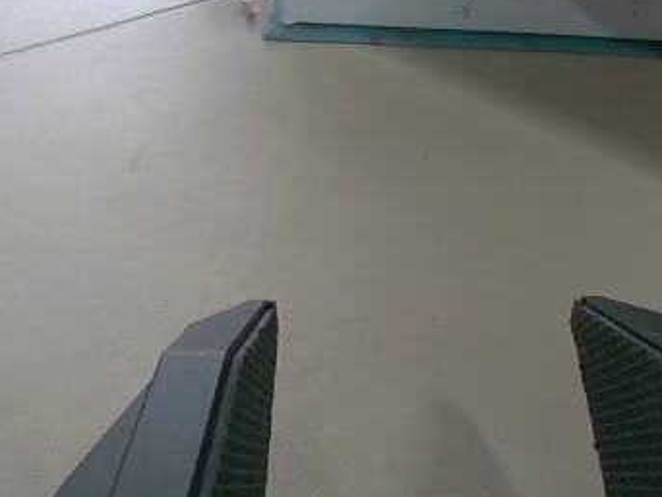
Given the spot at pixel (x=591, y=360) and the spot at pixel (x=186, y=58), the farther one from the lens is the spot at pixel (x=186, y=58).
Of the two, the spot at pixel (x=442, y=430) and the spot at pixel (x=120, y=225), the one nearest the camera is the spot at pixel (x=442, y=430).
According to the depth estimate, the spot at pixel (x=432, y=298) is 140 mm from the camera.
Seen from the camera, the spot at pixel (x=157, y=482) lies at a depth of 65 mm.
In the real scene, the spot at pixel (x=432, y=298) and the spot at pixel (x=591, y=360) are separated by 39 mm, point to point.
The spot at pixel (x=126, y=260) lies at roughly 146 mm from the camera.
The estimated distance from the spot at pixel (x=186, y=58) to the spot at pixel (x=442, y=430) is 124 mm.
